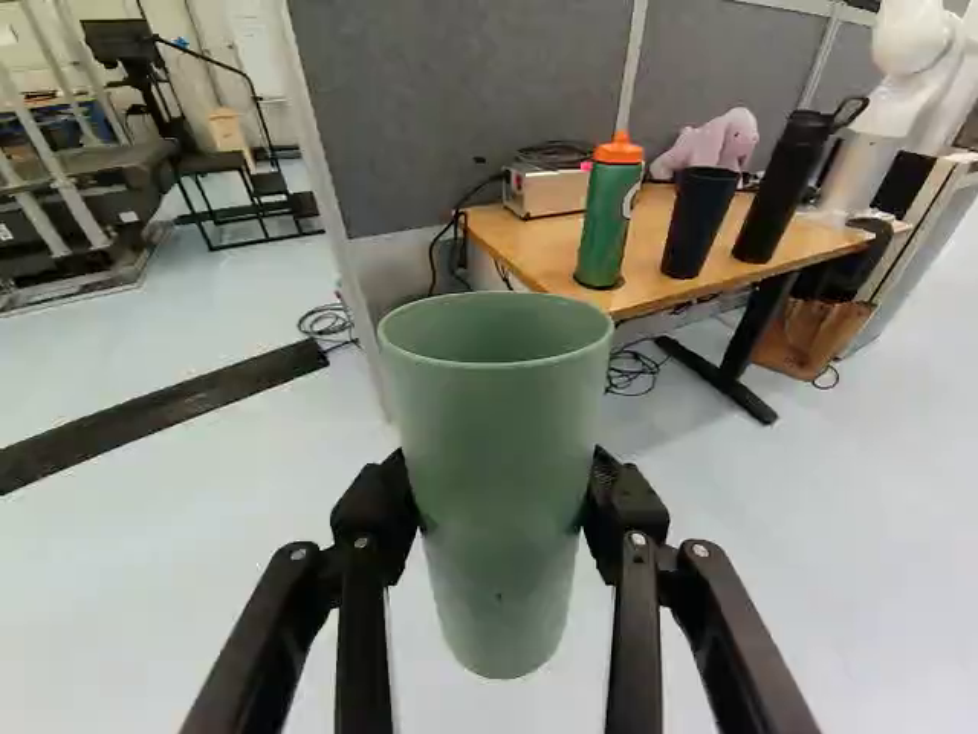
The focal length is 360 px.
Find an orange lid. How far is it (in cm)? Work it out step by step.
Location: (618, 152)
Edge pixels: (596, 146), (641, 146)
Apparent size = 641 - 596 = 45 px
True size ≈ 6.0 cm
Distance = focal length · true size / apparent size = 360 · 6.0 / 45 = 48.0 cm
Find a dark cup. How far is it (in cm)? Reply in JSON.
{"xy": [700, 224], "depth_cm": 57.4}
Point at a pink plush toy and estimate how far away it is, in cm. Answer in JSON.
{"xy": [712, 144], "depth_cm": 96.9}
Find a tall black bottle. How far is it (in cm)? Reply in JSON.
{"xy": [784, 182], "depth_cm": 60.3}
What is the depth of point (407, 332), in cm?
13.9
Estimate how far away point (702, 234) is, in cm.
58.5
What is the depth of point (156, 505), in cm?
101.5
